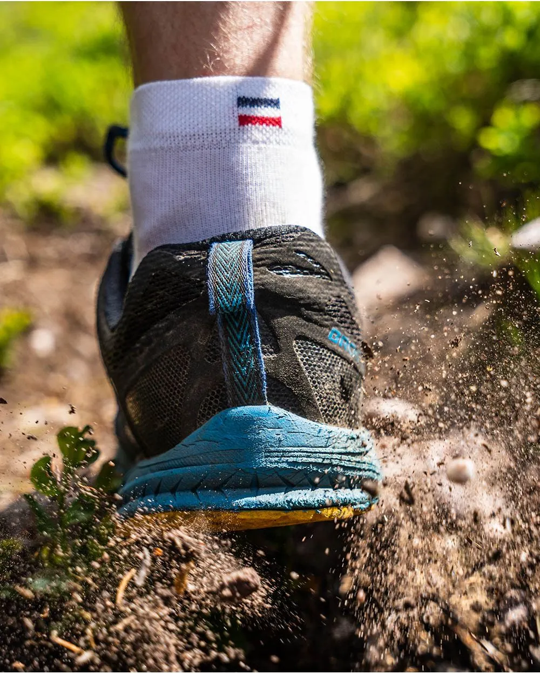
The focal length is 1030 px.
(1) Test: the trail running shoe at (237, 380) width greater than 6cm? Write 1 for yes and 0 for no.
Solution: 1
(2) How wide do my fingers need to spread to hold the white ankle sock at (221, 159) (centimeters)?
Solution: Approx. 6.7cm.
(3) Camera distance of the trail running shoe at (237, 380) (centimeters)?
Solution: Approx. 34.4cm.
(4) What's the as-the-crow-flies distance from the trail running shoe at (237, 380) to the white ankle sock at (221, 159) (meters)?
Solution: Approx. 0.081m.
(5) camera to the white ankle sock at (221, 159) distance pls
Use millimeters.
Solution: Approx. 365mm.
